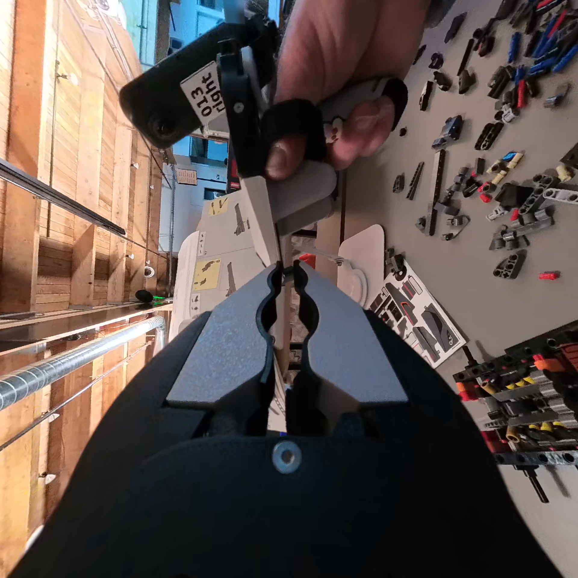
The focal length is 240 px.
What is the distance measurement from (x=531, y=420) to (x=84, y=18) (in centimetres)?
645.5

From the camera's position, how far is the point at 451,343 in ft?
0.88

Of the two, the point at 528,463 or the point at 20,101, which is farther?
the point at 20,101

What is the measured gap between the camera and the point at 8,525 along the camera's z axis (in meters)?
2.70

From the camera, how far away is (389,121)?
0.539ft

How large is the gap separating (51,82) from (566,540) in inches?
213.11

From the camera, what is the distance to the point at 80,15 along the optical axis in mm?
3666

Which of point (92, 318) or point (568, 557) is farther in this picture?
point (92, 318)

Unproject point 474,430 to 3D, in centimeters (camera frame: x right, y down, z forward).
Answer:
(4.4, 3.4, 5.7)

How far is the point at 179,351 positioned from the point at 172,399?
0.056 feet

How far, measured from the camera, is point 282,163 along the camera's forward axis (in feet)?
0.47

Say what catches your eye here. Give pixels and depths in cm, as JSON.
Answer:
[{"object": "shiny metal screw", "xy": [286, 457], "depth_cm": 5.2}, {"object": "planked wooden wall", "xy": [78, 156], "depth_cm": 390.7}, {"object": "half-built model", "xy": [528, 394], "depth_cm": 18.0}, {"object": "tabletop", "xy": [488, 300], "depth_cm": 23.6}]

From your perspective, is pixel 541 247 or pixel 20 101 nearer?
pixel 541 247

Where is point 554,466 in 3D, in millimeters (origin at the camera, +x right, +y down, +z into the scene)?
(200, 134, 183)

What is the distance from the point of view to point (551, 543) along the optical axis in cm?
18.2

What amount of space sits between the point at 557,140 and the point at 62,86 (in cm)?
551.0

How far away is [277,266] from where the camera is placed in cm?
12.4

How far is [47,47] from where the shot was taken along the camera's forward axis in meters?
2.86
